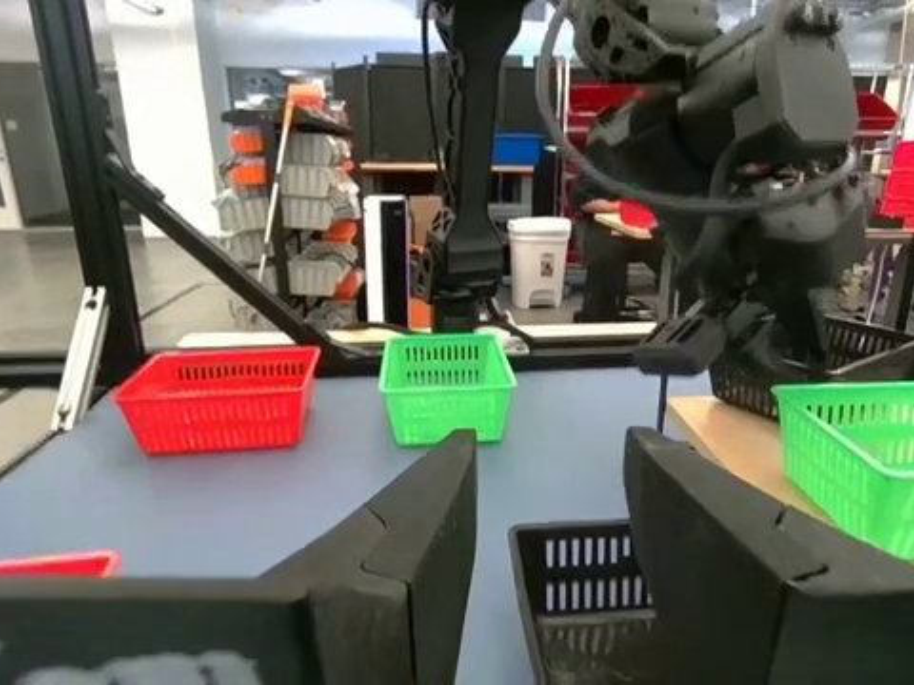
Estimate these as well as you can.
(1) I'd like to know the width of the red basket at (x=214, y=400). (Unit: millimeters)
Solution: 141 millimeters
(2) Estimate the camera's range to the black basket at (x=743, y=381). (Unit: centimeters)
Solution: 44.6 centimeters
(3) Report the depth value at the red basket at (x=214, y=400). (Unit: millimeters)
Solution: 474 millimeters
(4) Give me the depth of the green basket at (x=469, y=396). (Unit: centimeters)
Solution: 49.6 centimeters
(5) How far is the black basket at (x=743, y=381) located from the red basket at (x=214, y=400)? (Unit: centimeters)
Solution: 39.8 centimeters
